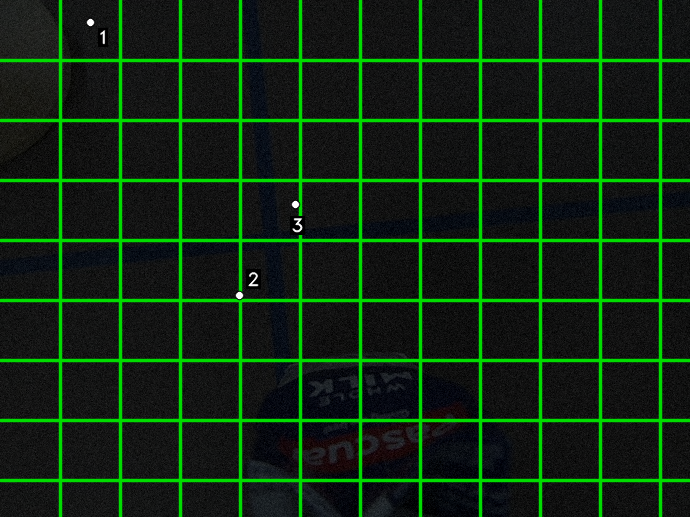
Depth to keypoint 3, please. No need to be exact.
The depth is 13 inches.
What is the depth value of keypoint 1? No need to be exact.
About 13 inches.
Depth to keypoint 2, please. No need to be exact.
It's 12 inches away.
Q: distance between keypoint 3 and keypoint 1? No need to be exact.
~7 inches
